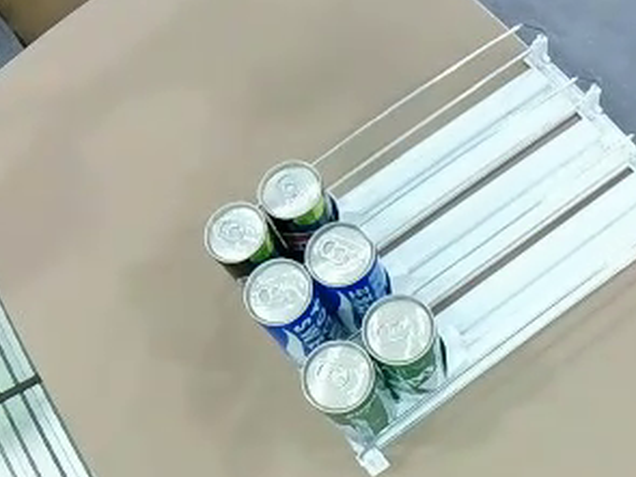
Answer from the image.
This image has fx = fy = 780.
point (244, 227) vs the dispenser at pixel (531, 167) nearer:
Point (244, 227)
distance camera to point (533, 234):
0.684m
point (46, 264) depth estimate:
0.798m
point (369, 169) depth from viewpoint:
0.753m
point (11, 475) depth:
0.856m
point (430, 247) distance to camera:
0.700m
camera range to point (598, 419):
0.611m
